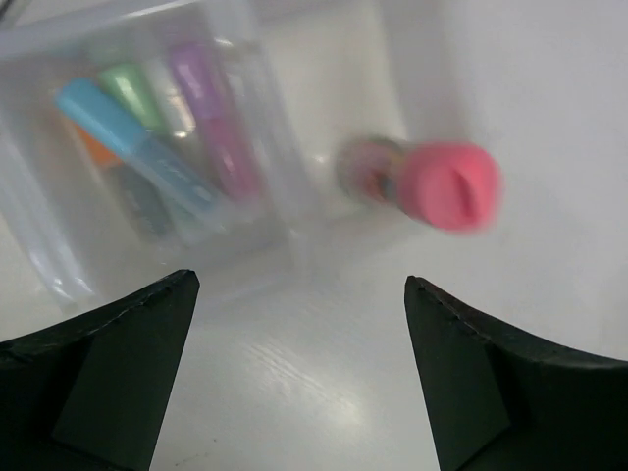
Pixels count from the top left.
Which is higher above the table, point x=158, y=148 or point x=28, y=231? Point x=28, y=231.
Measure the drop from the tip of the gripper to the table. 14.8 cm.
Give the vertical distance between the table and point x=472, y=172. 13.3 cm.
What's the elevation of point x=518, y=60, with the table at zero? 0.0 cm.
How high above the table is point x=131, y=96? 1.5 cm.
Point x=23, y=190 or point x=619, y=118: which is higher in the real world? Point x=23, y=190.
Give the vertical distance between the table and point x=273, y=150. 8.0 cm.
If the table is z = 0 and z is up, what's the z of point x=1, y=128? 7.3 cm.
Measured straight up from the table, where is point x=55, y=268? 7.9 cm.
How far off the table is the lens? 28.6 cm.
